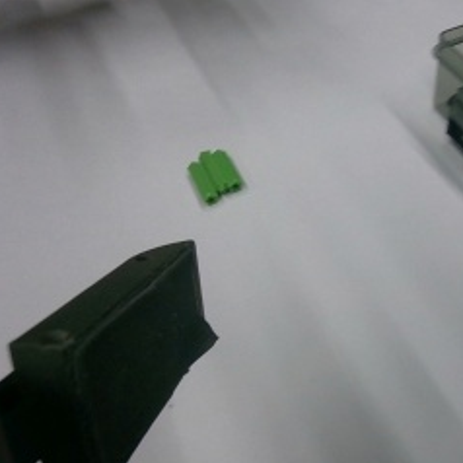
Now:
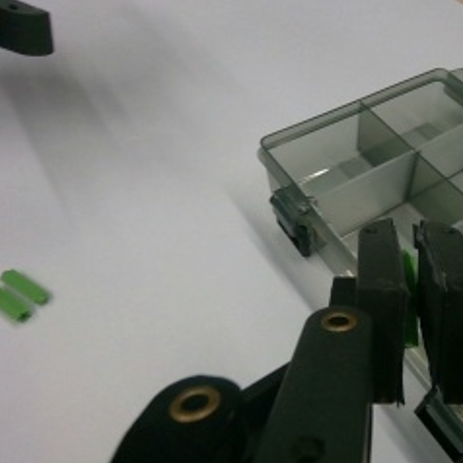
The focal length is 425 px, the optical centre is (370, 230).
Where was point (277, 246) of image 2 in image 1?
[445, 157]
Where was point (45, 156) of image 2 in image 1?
[199, 61]
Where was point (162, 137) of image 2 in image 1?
[311, 46]
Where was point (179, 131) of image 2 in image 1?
[328, 41]
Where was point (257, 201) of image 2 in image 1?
[417, 113]
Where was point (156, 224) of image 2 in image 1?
[316, 128]
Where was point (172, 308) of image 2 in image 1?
[341, 210]
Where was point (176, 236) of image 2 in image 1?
[337, 141]
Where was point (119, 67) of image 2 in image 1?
out of view
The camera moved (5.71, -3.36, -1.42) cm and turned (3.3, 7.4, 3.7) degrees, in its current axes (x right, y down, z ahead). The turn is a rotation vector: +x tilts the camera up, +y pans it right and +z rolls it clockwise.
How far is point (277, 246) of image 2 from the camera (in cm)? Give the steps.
In image 1: (445, 157)
Lens distortion: small
Without the rotation = (445, 157) rotated by (-3.3, -7.4, -3.7) degrees = (385, 180)
Disparity in x = 385 - 277 = 108 px
Pixels from centre = 385 - 370 = 15 px
Depth = (focal length * move right - pixels from centre * move ahead) / disparity = (425 * 5.71 - 15 * (-1.42)) / 108 = (2426.75 - (-21.3)) / 108 = 2448.05 / 108 = 22.7 cm
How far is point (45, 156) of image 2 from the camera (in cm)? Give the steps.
In image 1: (199, 61)
Lens distortion: small
Without the rotation = (199, 61) rotated by (-3.3, -7.4, -3.7) degrees = (125, 92)
Disparity in x = 125 - 45 = 80 px
Pixels from centre = 125 - 370 = -245 px
Depth = (focal length * move right - pixels from centre * move ahead) / disparity = (425 * 5.71 - (-245) * (-1.42)) / 80 = (2426.75 - 347.9) / 80 = 2078.85 / 80 = 26.0 cm
